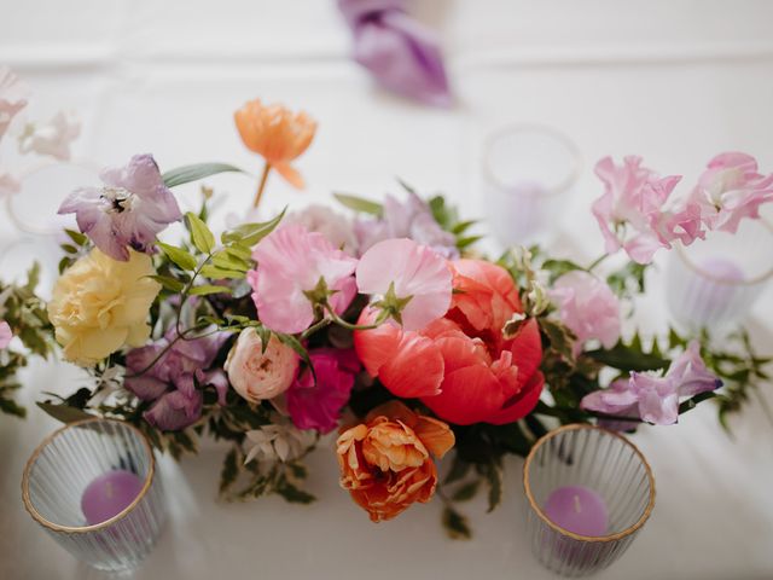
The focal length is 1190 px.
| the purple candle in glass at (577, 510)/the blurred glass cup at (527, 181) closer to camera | the purple candle in glass |
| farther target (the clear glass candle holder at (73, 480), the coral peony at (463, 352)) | the clear glass candle holder |
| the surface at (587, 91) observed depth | 93.5 cm |
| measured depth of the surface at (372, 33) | 93.4 cm |
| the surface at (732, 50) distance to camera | 94.4 cm |
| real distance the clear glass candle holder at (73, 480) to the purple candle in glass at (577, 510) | 29.4 cm |
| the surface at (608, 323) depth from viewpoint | 66.4 cm |
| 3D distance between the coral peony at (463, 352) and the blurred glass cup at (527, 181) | 31.6 cm |
